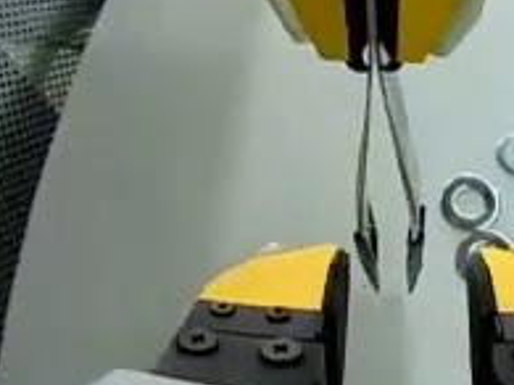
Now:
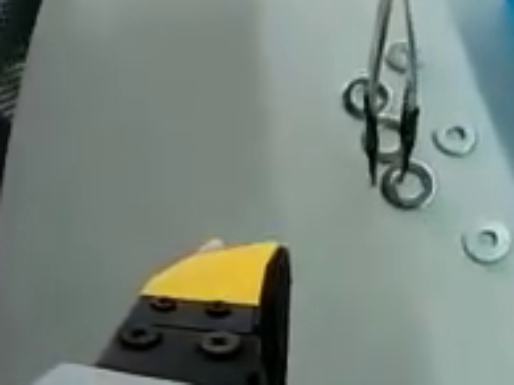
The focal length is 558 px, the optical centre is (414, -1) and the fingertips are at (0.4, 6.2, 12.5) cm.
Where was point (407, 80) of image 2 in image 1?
out of view
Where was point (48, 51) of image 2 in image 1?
[103, 61]
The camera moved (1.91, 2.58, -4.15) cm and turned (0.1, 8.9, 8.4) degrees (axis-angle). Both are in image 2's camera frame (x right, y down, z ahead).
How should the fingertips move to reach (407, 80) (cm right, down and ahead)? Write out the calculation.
Same point in image 1: out of view, so can't triangulate
Depth by eye ≈ 21.0 cm
Right of the camera = (x - centre x) * depth / focal length = (407 - 414) * 21.0 / 558 = -0.3 cm
Down from the camera = (y - centre y) * depth / focal length = (80 - (-1)) * 21.0 / 558 = 3.0 cm
From the fingertips = (right, down, depth) - fingertips = (-0.3, 3.0, 21.0) - (0.4, 6.2, 12.5) = (-0.7, -3.2, 8.5) cm
Between the fingers? no
